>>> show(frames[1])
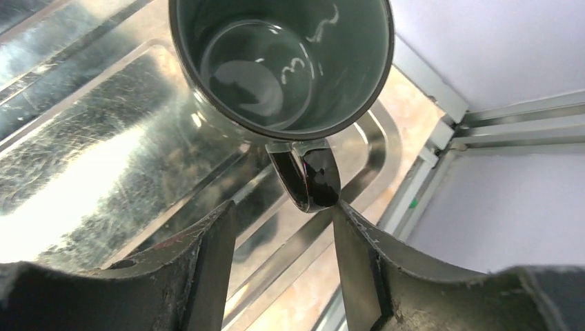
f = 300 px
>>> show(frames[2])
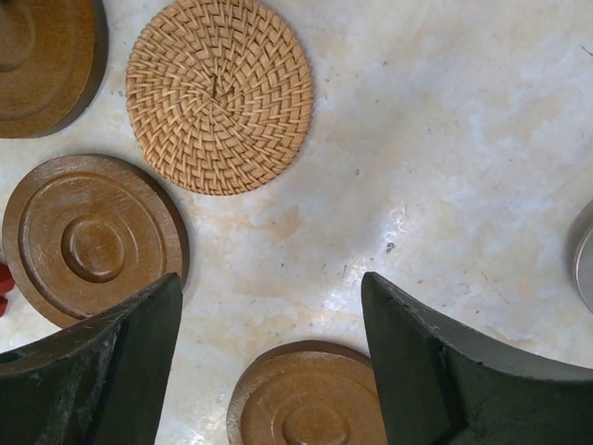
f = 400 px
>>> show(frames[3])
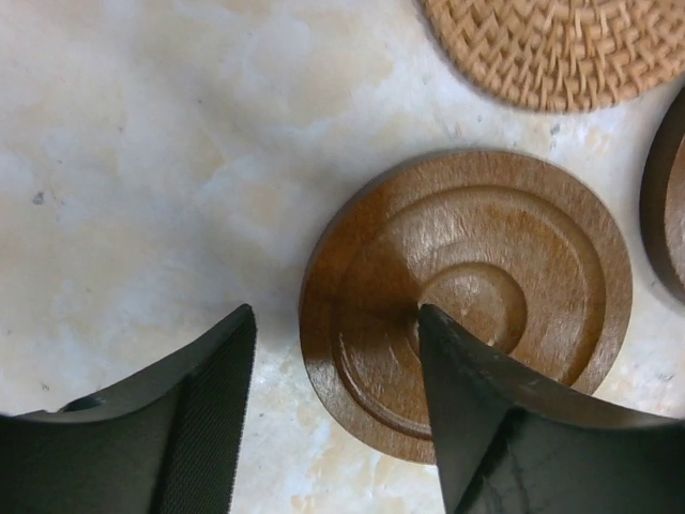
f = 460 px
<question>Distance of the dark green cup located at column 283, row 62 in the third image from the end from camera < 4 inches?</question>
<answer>no</answer>
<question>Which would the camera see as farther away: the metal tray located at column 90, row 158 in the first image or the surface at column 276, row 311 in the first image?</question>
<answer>the surface at column 276, row 311 in the first image</answer>
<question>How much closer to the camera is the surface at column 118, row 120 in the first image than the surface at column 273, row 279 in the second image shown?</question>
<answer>2.0 inches</answer>
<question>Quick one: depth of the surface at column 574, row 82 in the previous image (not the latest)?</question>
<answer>7.5 inches</answer>
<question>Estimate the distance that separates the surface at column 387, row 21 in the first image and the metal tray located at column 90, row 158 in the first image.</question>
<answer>6.8 inches</answer>
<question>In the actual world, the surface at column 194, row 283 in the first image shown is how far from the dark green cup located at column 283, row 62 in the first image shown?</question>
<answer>4.9 inches</answer>
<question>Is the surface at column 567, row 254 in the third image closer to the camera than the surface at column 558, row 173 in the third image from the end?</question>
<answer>yes</answer>
